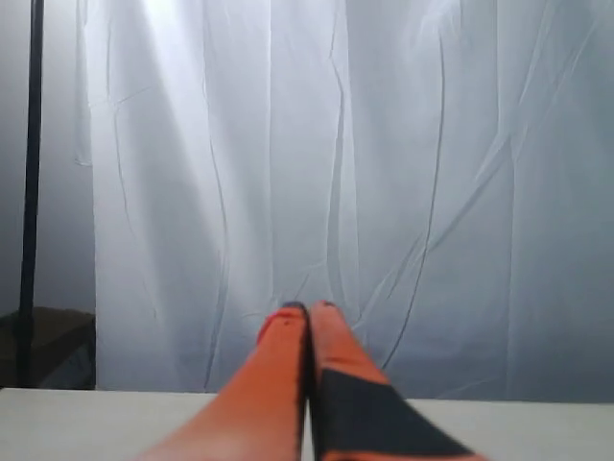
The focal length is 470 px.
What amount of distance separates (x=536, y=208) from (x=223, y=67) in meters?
0.570

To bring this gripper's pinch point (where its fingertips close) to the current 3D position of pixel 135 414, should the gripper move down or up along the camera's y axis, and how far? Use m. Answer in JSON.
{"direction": "down", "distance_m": 0.242}

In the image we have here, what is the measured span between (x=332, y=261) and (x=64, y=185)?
1.623ft

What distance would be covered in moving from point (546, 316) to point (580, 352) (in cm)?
8.9

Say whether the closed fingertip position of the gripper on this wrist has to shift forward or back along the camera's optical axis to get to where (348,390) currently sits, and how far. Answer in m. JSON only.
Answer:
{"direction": "back", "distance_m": 0.042}

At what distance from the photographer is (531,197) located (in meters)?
0.795

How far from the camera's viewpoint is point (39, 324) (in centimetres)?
92.1

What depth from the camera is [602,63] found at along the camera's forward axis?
30.26 inches

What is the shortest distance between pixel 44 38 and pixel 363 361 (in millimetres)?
894

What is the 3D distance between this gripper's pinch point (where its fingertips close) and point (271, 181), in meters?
0.685

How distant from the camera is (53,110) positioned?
81.9 centimetres

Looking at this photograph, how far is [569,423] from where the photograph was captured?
25.84 inches

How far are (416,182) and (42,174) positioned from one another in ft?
2.153

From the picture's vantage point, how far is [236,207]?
803mm

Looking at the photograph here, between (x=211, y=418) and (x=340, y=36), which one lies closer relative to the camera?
(x=211, y=418)

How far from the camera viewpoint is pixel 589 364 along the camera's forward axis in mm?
827

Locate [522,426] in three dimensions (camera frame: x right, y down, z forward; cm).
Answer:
(29.2, 29.3, 64.3)

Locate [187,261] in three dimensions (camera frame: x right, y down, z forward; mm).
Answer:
(-202, 90, 809)

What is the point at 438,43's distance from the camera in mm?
766

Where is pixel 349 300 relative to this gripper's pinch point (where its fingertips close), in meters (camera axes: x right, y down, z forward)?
(0.076, 0.127, 0.708)

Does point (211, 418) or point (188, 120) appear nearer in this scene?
point (211, 418)

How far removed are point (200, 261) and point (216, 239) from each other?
0.047m

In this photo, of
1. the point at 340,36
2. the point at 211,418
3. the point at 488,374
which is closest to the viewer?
the point at 211,418

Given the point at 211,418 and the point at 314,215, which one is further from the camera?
the point at 314,215

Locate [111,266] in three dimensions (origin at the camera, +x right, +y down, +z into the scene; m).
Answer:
(-0.324, 0.096, 0.793)

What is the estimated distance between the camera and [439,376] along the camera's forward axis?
0.838 meters

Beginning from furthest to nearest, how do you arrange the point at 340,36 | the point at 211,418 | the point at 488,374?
the point at 488,374, the point at 340,36, the point at 211,418
